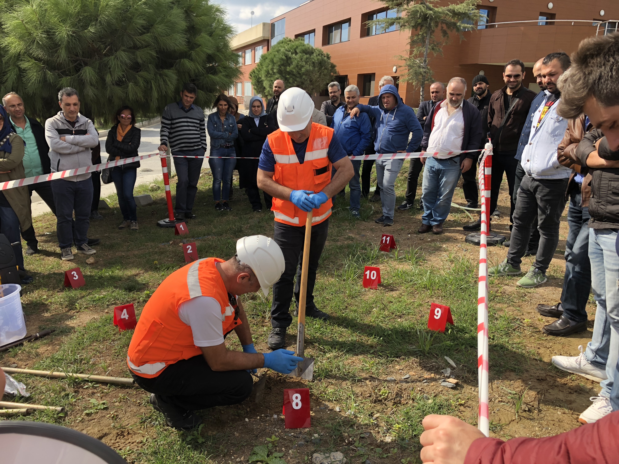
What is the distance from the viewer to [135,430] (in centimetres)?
276

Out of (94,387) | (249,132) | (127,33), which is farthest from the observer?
(249,132)

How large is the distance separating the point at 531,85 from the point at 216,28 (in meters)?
20.3

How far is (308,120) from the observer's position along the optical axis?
3.30 meters

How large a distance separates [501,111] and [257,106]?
4211 millimetres

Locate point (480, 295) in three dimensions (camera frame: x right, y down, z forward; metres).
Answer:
(1.14, 0.42, 2.82)

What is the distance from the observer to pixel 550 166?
160 inches

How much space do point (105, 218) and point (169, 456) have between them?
6187mm

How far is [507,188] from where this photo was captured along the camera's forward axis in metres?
9.44

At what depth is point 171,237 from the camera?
6.62 metres

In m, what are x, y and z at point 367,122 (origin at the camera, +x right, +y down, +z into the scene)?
(0.99, -1.87, 7.24)

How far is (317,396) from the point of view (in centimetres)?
304

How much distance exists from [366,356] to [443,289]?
4.75ft

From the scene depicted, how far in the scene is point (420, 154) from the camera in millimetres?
6121

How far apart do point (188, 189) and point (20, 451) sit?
6.65 meters

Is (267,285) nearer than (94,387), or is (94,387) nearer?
(267,285)

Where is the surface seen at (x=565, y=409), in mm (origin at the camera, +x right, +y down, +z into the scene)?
(1735, 1204, 2875)

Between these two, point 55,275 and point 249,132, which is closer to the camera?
point 55,275

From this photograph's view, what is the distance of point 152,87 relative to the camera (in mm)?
6711

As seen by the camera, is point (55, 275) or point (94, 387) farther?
point (55, 275)

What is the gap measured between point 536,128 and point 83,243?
19.3 feet

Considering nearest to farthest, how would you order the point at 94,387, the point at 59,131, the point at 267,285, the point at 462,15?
the point at 267,285, the point at 94,387, the point at 59,131, the point at 462,15

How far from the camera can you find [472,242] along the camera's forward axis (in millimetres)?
6031
